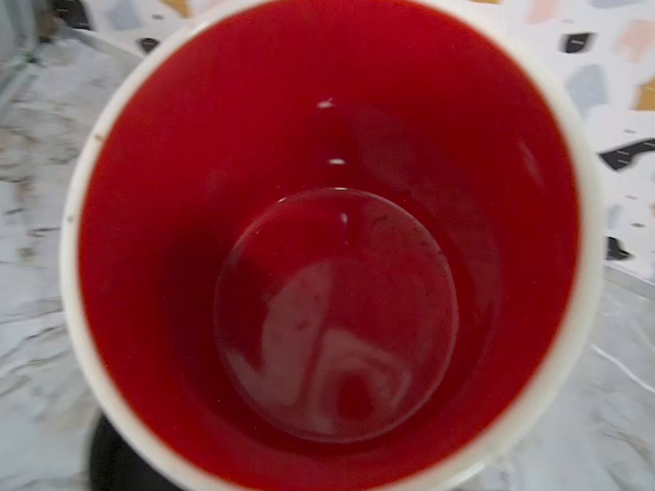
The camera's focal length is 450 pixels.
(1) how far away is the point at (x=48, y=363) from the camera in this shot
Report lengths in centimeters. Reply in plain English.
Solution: The point at (x=48, y=363) appears at a camera distance of 28 cm.
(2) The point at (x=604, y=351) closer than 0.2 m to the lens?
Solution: No.
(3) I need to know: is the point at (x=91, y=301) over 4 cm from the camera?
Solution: Yes.
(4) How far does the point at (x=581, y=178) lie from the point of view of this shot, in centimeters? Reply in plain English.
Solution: Looking through the camera, the point at (x=581, y=178) is about 7 cm away.
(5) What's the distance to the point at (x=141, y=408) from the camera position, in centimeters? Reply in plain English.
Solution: Relative to the camera, the point at (x=141, y=408) sits at a depth of 6 cm.
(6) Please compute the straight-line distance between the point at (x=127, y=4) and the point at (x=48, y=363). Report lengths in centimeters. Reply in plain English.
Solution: distance from the point at (x=127, y=4) to the point at (x=48, y=363) is roughly 30 cm
